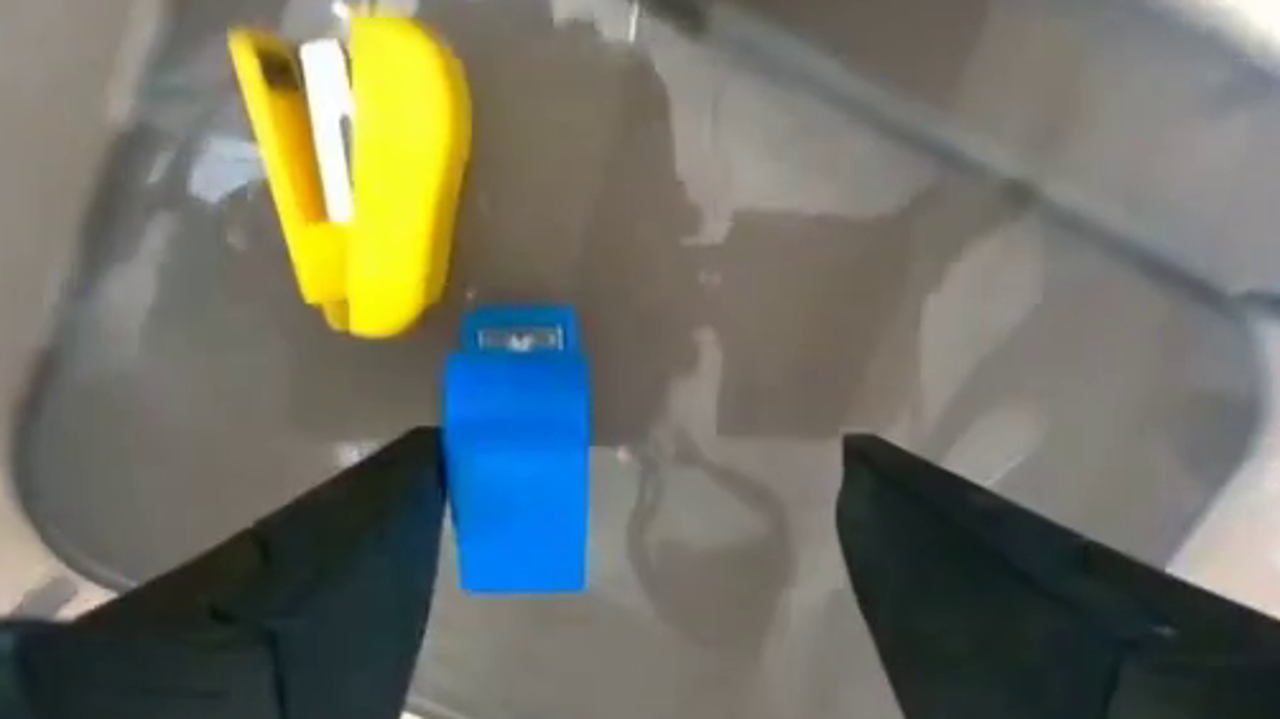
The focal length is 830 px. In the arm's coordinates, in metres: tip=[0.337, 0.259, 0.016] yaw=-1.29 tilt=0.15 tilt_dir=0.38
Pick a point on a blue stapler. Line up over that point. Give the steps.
Blue stapler: pixel (513, 467)
Going straight down, the gripper lands at: (629, 423)
Gap right in the image ≈ -0.016 m
Gap up in the image ≈ 0.003 m
Image right, in the arm's axes = (cos(yaw), sin(yaw)) = (cos(-1.29), sin(-1.29)) = (0.277, -0.961)
Image up, in the arm's axes = (-sin(yaw), cos(yaw)) = (0.961, 0.277)
Move = gap right * image right + gap up * image up = -0.016 * (0.277, -0.961) + 0.003 * (0.961, 0.277) = (-0.002, 0.016) m
Goal = tip + move = (0.337, 0.259) + (-0.002, 0.016) = (0.335, 0.275) m
Length of the move = sqrt((-0.002)^2 + 0.016^2) = 0.016 m
Lined up already (within 0.02 m)? 0.016 < 0.02, so yes
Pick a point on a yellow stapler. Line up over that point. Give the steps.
Yellow stapler: pixel (363, 177)
Going straight down, the gripper lands at: (629, 423)
Gap right in the image ≈ -0.033 m
Gap up in the image ≈ 0.038 m
Image right, in the arm's axes = (cos(yaw), sin(yaw)) = (cos(-1.29), sin(-1.29)) = (0.277, -0.961)
Image up, in the arm's axes = (-sin(yaw), cos(yaw)) = (0.961, 0.277)
Move = gap right * image right + gap up * image up = -0.033 * (0.277, -0.961) + 0.038 * (0.961, 0.277) = (0.027, 0.042) m
Goal = tip + move = (0.337, 0.259) + (0.027, 0.042) = (0.364, 0.301) m
Length of the move = sqrt(0.027^2 + 0.042^2) = 0.050 m
Lined up already (within 0.02 m)? 0.050 >= 0.02, so no
